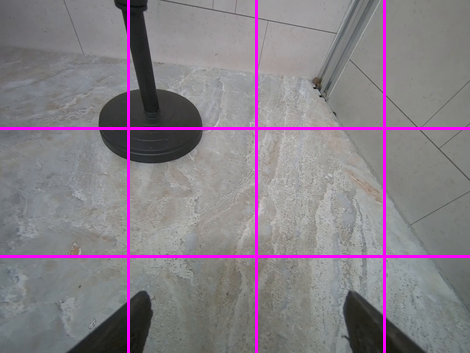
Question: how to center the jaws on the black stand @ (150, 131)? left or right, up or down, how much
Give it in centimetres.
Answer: left by 10.5, up by 4.1

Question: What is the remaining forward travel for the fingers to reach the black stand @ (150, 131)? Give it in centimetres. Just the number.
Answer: 15.8

